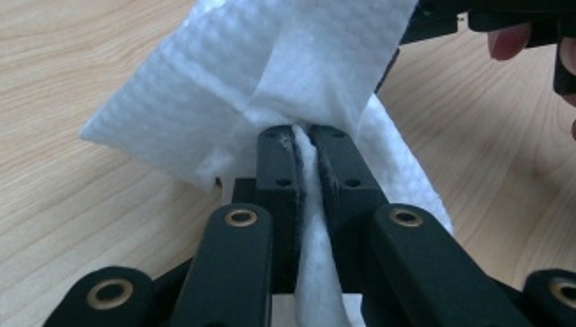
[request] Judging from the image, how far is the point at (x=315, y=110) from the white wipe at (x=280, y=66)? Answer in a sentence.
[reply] The point at (x=315, y=110) and the white wipe at (x=280, y=66) are 1.4 centimetres apart.
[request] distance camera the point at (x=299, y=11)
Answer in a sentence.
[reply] The camera sees the point at (x=299, y=11) at a depth of 8.2 centimetres.
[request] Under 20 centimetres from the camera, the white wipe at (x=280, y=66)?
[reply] Yep.
